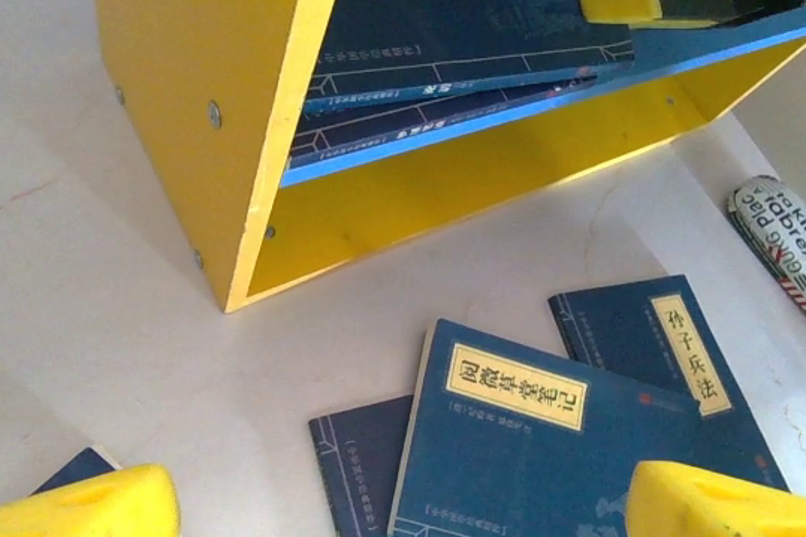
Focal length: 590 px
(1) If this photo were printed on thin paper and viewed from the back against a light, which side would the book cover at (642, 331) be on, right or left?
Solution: Left.
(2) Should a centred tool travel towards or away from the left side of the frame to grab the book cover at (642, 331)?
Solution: Away from.
